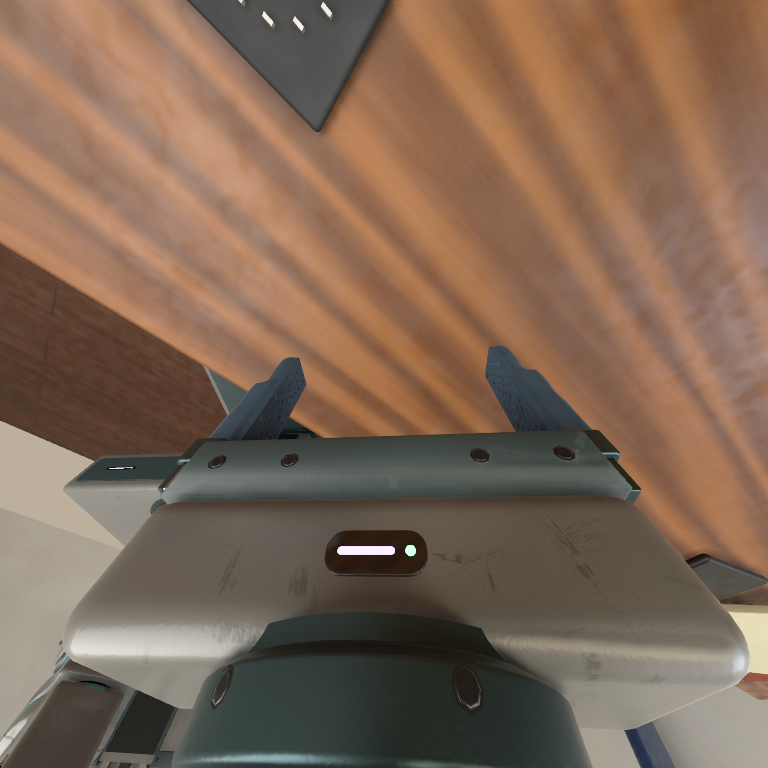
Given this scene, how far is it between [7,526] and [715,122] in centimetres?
336.9

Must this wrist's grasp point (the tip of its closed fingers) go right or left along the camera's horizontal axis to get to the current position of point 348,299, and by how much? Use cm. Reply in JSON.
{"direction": "left", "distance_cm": 3.8}

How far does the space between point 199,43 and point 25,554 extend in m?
3.068

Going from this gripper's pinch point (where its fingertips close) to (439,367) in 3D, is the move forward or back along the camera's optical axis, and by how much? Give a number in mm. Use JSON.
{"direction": "forward", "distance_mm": 118}

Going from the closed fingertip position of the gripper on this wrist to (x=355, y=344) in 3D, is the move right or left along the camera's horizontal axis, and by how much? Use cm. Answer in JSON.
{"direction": "left", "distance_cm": 3.4}

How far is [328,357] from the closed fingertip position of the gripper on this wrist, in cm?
13.4

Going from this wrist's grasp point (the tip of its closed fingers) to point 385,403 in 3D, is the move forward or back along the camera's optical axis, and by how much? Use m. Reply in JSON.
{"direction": "forward", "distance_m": 0.146}

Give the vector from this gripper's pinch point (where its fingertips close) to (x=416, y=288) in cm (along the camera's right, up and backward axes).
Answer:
(2.4, 7.5, -7.7)

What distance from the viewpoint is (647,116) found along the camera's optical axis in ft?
0.580

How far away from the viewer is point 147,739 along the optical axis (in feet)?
1.343

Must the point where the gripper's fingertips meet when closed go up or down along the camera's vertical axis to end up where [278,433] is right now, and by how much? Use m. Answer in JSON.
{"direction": "down", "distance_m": 0.035}

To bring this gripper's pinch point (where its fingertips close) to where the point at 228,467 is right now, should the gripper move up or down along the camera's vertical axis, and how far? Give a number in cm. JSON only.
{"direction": "down", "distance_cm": 3.3}

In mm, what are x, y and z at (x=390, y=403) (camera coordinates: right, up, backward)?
(7, -22, -309)

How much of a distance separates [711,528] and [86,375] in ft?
6.652

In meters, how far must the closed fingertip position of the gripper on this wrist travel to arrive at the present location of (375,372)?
0.125

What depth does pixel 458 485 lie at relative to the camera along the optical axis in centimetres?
6.2

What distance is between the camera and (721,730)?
1.325m

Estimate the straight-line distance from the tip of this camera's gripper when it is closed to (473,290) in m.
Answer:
0.129

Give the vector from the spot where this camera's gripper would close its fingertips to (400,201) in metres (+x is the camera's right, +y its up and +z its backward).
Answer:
(0.008, 0.130, -0.043)

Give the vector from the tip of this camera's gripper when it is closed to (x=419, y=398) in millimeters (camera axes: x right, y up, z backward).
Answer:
(35, -27, -140)
